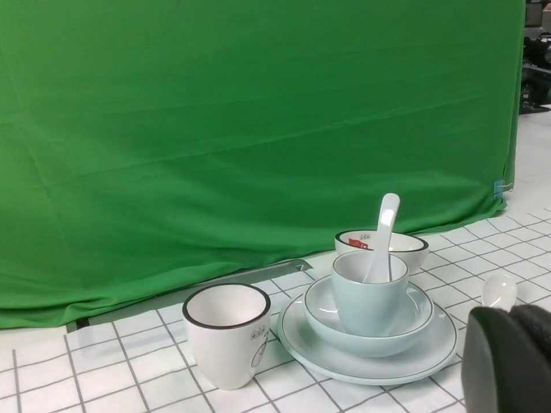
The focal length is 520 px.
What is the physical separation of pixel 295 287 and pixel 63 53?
0.354 meters

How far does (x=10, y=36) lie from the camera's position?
0.491 metres

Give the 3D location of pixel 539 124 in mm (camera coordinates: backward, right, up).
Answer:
(-1518, 791, 245)

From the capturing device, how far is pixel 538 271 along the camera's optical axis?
67.0 cm

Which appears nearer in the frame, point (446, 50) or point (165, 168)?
point (165, 168)

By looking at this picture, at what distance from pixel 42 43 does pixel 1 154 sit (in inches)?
4.49

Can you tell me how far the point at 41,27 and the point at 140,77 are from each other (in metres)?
0.098

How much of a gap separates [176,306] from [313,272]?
0.578 feet

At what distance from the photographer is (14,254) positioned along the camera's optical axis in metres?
0.558

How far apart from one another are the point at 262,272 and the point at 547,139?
1.043 metres

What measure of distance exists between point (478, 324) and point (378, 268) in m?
0.409

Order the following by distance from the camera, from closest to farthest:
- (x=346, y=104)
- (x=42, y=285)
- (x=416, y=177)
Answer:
(x=42, y=285)
(x=346, y=104)
(x=416, y=177)

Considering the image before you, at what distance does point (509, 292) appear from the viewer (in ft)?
1.904

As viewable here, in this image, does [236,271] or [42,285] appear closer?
[42,285]

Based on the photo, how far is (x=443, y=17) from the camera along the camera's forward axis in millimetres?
681

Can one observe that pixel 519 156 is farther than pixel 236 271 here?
Yes

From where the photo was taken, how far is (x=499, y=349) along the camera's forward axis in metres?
0.095

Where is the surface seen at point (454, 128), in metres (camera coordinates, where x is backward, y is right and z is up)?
(-0.758, 0.265, 0.116)

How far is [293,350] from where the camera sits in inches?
19.22

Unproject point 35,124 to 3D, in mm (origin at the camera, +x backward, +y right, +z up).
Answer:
(-525, -234, 80)

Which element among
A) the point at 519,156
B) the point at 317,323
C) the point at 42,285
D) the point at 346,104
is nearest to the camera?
the point at 317,323

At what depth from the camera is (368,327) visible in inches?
19.08

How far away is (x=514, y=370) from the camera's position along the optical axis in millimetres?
89
